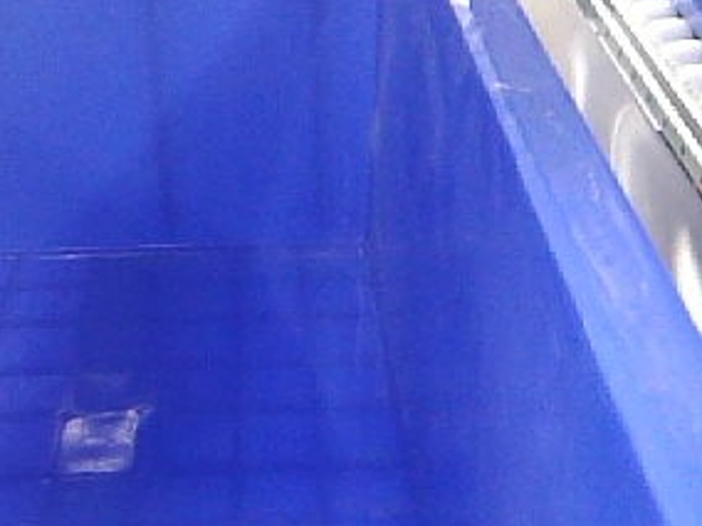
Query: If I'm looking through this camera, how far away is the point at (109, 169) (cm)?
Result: 52.1 cm
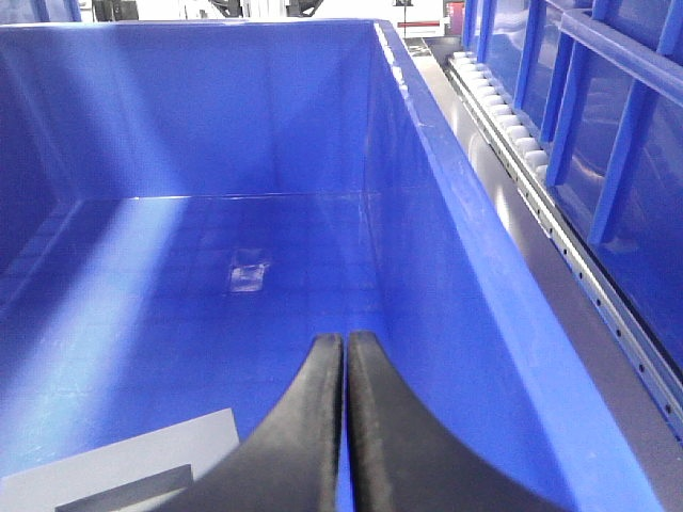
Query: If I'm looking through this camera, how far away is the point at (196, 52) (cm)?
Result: 45.9 cm
